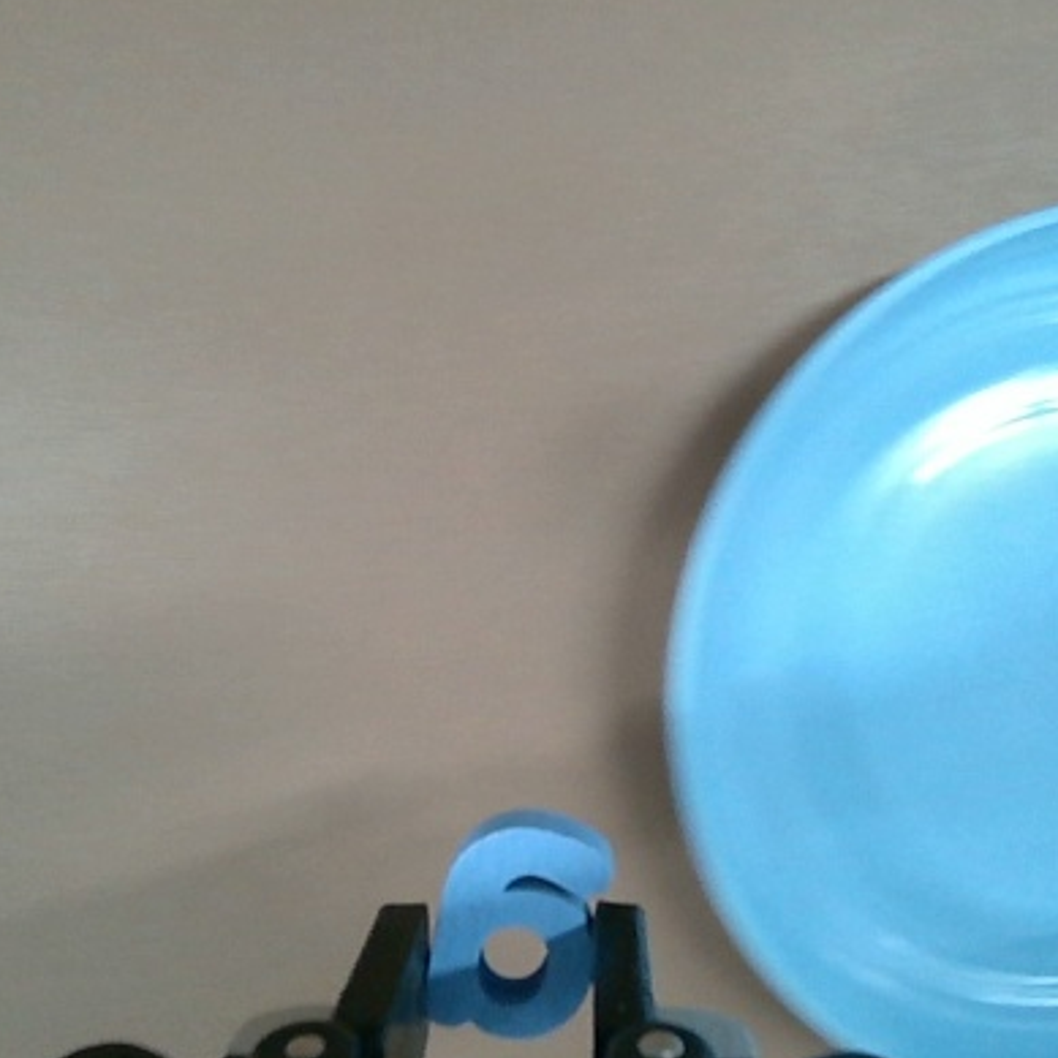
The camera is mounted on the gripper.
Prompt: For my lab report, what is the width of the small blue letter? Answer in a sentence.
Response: To grasp the small blue letter, the gripper must open about 2.2 cm.

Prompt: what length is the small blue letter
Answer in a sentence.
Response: Measured end to end, the small blue letter is approximately 3.2 cm.

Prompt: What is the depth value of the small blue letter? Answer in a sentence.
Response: The small blue letter is at a depth of 14.8 cm.

